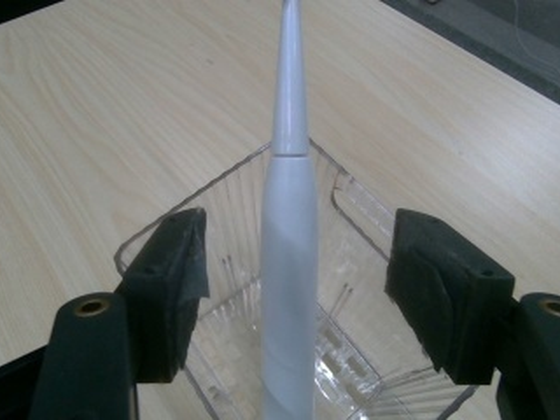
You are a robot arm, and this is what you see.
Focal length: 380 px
point 529,69 distance from viewpoint (millimetres) = 1251
foreground pick, point 469,60 vs point 240,328 = point 240,328
point 93,139 camera depth (millimetres) = 302
which farther point 244,252 or point 118,174 = point 118,174
measured depth of point 69,228 (millimetres) = 259
distance point 244,252 to point 469,60 (millimetres) = 305
